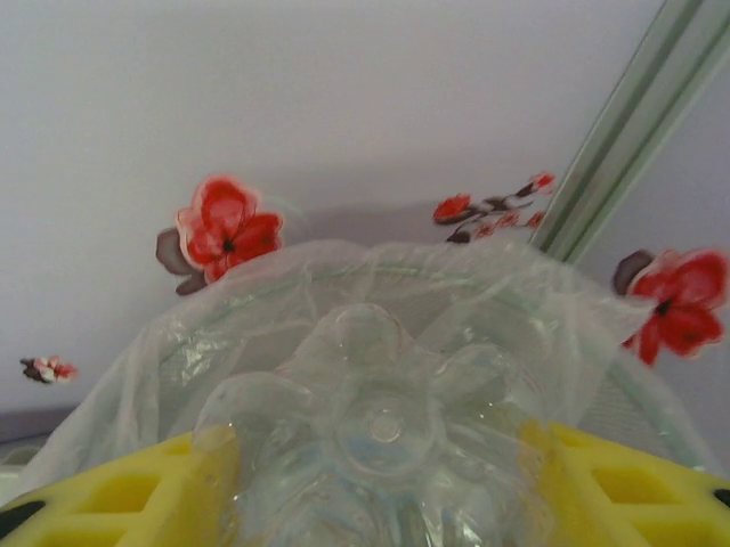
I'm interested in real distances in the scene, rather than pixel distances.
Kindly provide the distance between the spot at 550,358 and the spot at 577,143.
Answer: roughly 19.1 centimeters
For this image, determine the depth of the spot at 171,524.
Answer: roughly 6.2 centimeters
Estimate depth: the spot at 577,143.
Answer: roughly 33.1 centimeters
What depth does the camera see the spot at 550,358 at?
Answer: roughly 21.9 centimeters
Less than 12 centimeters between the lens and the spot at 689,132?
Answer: no
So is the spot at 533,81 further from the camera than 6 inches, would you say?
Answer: yes
